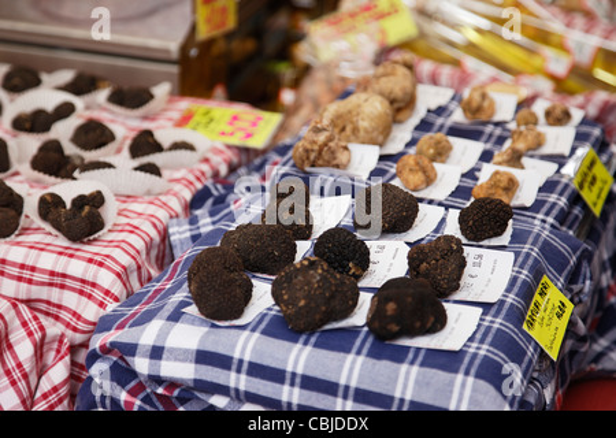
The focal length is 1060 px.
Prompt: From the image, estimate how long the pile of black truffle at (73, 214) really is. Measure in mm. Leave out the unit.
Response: 45

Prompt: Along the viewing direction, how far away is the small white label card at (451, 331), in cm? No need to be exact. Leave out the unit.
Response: 60

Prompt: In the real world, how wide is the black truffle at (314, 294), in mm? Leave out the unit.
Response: 49

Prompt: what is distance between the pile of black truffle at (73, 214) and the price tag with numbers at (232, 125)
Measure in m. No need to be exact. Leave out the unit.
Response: 0.24

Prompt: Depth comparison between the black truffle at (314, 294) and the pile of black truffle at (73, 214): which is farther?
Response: pile of black truffle

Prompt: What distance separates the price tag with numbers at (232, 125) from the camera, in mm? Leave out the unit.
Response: 914

